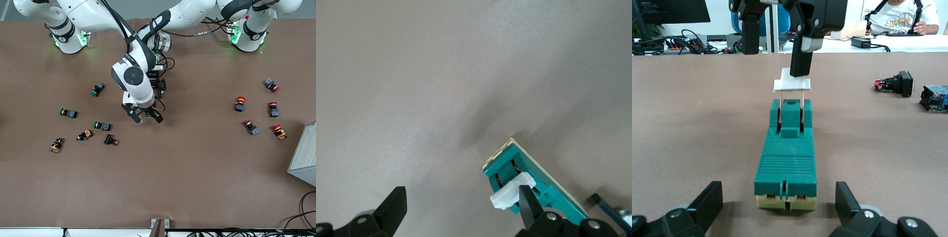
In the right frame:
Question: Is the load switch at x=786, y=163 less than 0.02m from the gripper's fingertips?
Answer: Nope.

